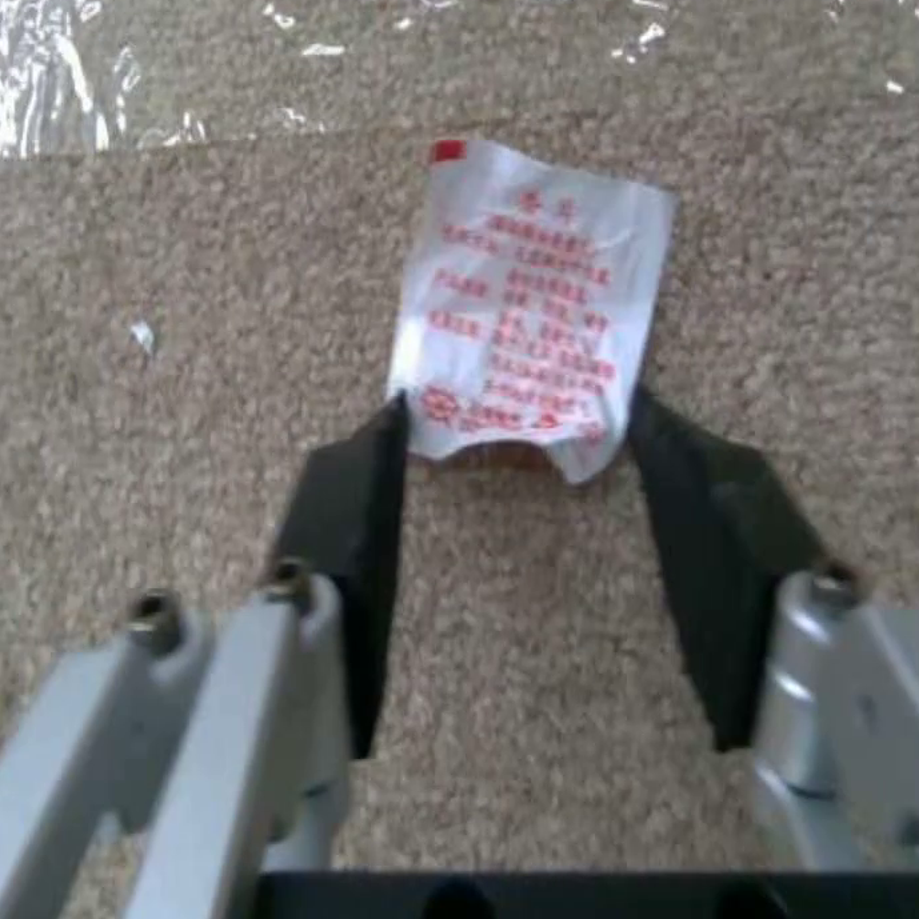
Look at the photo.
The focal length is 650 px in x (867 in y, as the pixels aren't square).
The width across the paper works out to 49 mm.
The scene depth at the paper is 132 mm.
